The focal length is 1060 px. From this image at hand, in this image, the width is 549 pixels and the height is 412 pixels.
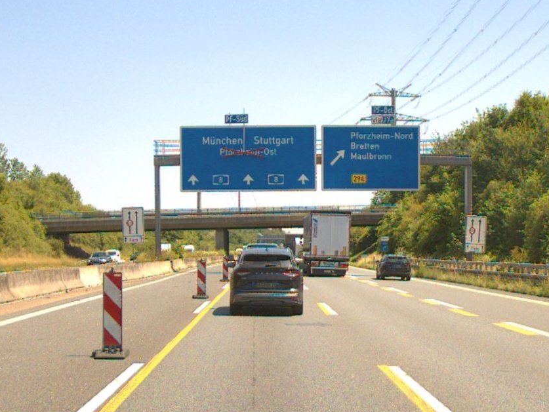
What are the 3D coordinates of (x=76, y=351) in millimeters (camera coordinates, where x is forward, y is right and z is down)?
(15976, -2987, 2087)

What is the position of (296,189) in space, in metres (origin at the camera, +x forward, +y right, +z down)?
(72.65, 1.52, -1.03)

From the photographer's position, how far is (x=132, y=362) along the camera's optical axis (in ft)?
49.4

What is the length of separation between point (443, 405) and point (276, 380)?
104 inches

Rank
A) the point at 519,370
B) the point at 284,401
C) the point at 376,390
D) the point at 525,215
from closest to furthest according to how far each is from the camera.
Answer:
1. the point at 284,401
2. the point at 376,390
3. the point at 519,370
4. the point at 525,215

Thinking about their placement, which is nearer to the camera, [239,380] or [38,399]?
[38,399]

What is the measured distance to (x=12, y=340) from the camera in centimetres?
1789

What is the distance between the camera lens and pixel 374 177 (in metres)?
72.6

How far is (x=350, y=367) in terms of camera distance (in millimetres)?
14140

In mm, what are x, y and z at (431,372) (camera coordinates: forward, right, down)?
(13750, 2051, 2075)

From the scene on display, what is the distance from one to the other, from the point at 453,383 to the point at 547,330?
31.3 ft

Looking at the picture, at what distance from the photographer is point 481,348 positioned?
17.2 m

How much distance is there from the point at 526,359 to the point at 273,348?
4051 mm

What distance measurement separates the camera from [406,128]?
72.8m

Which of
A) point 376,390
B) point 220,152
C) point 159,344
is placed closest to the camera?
point 376,390

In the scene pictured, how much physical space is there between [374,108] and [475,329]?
172ft

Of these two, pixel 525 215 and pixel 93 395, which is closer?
pixel 93 395

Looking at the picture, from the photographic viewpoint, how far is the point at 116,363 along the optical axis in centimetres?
1512

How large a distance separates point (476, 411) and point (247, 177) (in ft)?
205

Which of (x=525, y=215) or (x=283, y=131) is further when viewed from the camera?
(x=283, y=131)

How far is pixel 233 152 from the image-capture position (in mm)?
72530

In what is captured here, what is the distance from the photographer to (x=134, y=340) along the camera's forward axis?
18084 millimetres

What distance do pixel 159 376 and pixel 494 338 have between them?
8458 mm
